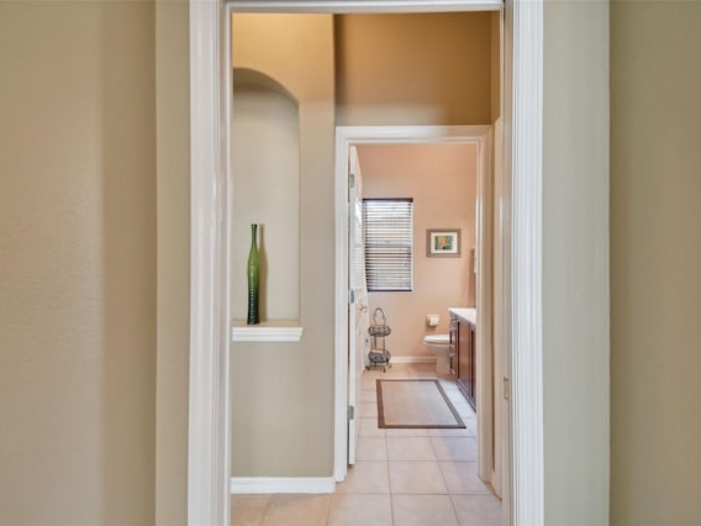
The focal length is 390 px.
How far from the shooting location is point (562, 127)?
1046 mm

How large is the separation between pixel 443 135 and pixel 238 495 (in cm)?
251

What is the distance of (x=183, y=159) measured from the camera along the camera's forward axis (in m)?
1.09

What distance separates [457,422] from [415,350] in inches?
82.7

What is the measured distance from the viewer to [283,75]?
2276 mm

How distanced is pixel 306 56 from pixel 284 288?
1419 millimetres

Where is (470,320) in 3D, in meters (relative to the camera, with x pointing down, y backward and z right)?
(0.54, -3.66, 1.14)

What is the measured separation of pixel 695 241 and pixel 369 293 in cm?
474

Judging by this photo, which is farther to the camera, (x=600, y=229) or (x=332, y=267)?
(x=332, y=267)

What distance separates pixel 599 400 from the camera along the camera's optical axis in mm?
1036

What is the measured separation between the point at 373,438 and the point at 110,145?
2.79 m

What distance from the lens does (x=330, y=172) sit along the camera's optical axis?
91.2 inches

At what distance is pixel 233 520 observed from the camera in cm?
210

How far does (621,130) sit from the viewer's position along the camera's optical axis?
994mm

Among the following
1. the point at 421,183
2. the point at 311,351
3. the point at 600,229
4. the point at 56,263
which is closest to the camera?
the point at 56,263

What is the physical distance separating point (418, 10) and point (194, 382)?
1.29m

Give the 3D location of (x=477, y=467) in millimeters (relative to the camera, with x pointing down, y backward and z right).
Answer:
(1356, -2564, 841)

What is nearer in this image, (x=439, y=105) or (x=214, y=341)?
(x=214, y=341)

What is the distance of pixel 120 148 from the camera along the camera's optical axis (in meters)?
0.98

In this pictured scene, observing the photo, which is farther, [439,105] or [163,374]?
[439,105]

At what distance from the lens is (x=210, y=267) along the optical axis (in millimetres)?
1084

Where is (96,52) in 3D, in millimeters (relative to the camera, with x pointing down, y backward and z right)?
(-484, -907, -583)

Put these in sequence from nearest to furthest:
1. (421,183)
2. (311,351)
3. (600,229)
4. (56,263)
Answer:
(56,263) < (600,229) < (311,351) < (421,183)
